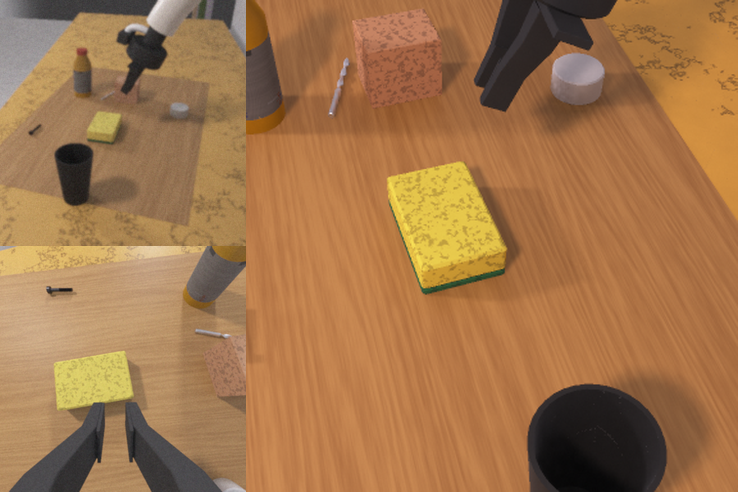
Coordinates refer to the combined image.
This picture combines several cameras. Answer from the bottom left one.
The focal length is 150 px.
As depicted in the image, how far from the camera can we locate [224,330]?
0.231 metres

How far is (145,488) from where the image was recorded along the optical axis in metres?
0.186

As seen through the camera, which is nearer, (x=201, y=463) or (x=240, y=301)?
(x=201, y=463)

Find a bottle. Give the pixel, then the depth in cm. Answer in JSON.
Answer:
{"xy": [216, 273], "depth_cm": 17.8}

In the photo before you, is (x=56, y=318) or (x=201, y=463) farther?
(x=56, y=318)

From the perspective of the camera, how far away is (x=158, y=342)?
0.747 feet

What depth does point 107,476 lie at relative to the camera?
0.189 m

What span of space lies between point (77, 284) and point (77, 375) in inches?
6.52

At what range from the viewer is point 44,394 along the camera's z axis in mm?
211

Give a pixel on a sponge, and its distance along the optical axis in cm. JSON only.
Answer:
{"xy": [92, 381], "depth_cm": 18.6}

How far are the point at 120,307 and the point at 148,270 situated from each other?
3.35 inches

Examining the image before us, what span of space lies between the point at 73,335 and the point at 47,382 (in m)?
0.082

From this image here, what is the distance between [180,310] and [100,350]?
0.142 meters

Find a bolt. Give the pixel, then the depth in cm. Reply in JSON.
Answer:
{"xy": [52, 290], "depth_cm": 24.0}

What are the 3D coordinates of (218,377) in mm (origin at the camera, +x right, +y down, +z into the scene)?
(124, 11, 198)

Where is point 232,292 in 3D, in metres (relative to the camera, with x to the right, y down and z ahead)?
(0.176, -0.125, 0.246)

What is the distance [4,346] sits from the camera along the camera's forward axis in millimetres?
227

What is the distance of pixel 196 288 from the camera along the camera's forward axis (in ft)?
0.691

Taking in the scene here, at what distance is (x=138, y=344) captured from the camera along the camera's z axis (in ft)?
0.745
